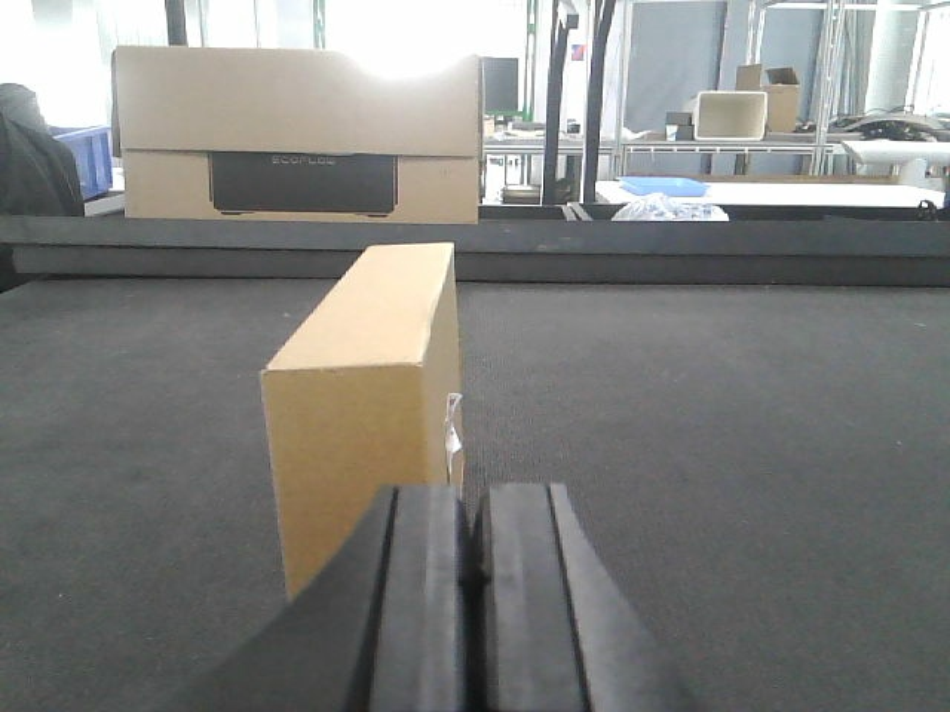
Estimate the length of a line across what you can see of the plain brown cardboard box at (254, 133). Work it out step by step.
Actual span: about 47.4 cm
Edges: (121, 132), (480, 137)
Span in the image = sqrt((480 - 121)^2 + (137 - 132)^2) = 359 px
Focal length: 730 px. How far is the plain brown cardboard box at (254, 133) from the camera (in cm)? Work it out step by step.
Depth = focal length * actual span / span in the image = 730 * 47.4 / 359 = 96.4 cm
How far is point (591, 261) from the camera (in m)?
1.01
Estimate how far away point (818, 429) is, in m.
0.56
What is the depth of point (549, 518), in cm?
10.2
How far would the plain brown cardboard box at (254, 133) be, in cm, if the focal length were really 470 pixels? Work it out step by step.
Depth = focal length * actual span / span in the image = 470 * 47.4 / 359 = 62.1 cm
